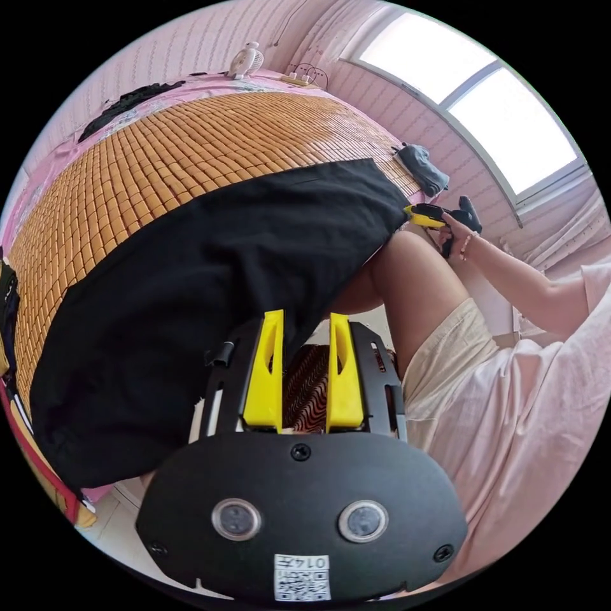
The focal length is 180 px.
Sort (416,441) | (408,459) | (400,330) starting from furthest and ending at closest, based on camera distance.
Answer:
(400,330) → (416,441) → (408,459)

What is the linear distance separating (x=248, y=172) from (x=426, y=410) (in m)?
0.566

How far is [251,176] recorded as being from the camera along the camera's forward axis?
30.8 cm

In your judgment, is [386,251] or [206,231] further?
[386,251]

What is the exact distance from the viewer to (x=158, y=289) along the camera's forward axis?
19.9 centimetres

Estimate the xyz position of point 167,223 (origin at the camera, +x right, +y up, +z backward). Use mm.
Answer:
(-229, 143, -218)

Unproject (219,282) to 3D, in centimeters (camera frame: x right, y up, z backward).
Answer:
(-12.4, 4.1, -23.3)

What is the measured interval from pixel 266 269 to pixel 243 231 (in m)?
0.073

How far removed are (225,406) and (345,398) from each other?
4.9 centimetres

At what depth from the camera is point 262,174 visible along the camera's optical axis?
319 millimetres

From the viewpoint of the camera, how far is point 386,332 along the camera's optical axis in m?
1.143

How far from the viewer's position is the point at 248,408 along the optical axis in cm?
6.3

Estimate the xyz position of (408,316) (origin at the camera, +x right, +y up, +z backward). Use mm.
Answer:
(207, -10, -333)

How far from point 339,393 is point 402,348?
324 mm

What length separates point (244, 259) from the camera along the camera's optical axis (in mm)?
248

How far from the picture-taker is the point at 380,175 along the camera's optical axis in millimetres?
469

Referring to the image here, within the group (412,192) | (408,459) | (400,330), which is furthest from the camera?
(412,192)

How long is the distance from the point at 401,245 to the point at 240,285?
1.167ft

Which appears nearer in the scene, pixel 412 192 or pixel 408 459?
pixel 408 459

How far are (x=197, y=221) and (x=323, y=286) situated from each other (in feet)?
0.777

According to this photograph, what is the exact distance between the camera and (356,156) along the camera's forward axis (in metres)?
0.483

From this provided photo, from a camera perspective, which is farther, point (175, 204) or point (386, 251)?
point (386, 251)

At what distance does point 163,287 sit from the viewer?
0.202 m
